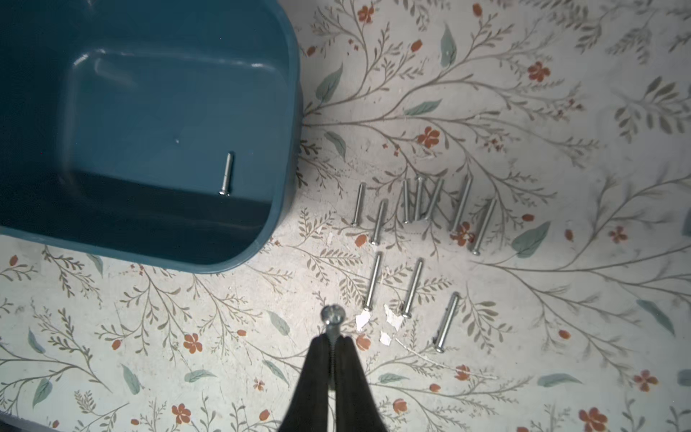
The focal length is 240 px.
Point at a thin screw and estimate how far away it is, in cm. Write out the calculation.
Pixel: (440, 339)
Edge pixels: (436, 350), (453, 292)
Span in pixels = √((453 - 436)² + (350 - 292)²) = 60 px
Actual span ≈ 4.5 cm
Depth = focal length × actual span / span in pixels = 240 × 4.5 / 60 = 18.0 cm
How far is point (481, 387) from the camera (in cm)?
19.5
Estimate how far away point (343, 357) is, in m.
0.081
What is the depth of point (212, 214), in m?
0.212
